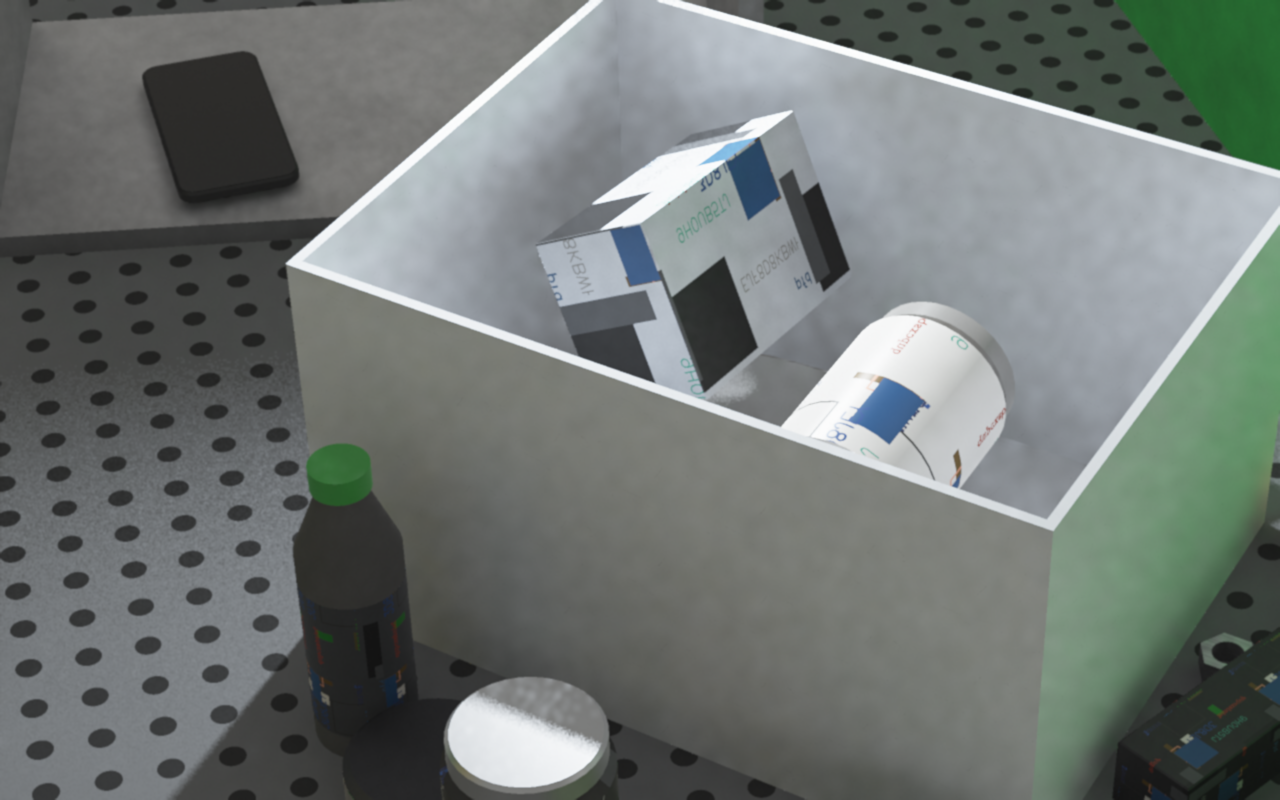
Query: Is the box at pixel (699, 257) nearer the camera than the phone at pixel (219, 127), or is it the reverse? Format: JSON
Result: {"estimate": "box"}
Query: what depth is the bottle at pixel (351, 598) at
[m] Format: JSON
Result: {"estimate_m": 1.40}
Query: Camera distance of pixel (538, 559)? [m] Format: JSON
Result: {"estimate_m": 1.44}
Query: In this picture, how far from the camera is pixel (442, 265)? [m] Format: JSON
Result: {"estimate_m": 1.54}
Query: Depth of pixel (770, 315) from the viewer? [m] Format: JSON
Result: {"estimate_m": 1.51}
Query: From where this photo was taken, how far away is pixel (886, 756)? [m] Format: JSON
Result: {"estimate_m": 1.39}
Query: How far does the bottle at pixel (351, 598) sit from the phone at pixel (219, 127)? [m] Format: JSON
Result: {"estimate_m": 0.56}
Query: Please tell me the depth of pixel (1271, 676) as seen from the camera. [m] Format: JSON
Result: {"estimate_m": 1.44}
